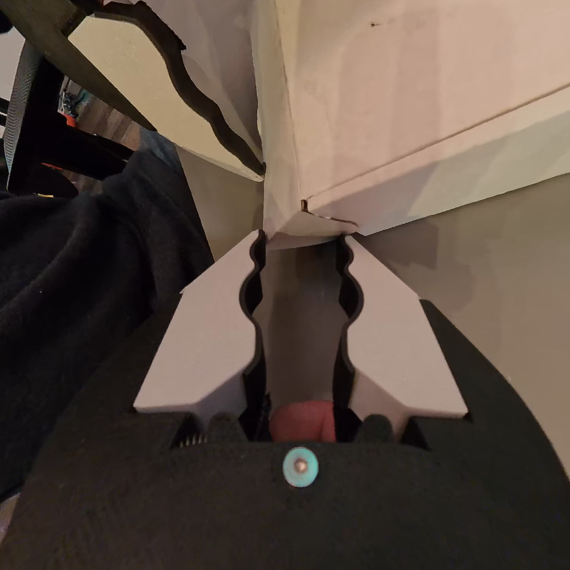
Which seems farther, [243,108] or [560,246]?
[243,108]

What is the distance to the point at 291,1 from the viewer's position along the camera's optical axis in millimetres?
118

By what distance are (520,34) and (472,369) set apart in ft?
0.285

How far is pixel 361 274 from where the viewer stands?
0.103 meters

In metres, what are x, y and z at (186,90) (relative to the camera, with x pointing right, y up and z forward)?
(-0.043, 0.085, 0.125)

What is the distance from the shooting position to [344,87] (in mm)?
101

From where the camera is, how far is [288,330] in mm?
178

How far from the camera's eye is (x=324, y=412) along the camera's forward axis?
16.0cm

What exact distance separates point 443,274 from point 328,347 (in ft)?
0.226

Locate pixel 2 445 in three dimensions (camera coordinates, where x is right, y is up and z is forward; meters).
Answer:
(-0.131, -0.073, 0.149)

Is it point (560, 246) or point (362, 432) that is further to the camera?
point (560, 246)

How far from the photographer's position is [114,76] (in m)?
0.117

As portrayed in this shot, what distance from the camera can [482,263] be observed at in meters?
0.116

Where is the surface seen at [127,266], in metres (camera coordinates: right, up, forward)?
(-0.120, 0.016, 0.230)

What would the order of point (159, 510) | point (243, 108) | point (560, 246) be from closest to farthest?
point (159, 510) → point (560, 246) → point (243, 108)

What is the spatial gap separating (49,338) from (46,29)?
149 mm

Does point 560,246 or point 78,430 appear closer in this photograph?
point 78,430

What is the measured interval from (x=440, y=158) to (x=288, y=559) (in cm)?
9.4

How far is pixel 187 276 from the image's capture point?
0.235 m

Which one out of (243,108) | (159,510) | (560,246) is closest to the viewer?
(159,510)

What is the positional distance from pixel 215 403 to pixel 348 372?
3.1 cm

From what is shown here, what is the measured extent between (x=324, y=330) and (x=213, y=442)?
0.360 ft

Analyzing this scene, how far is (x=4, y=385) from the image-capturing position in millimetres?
157
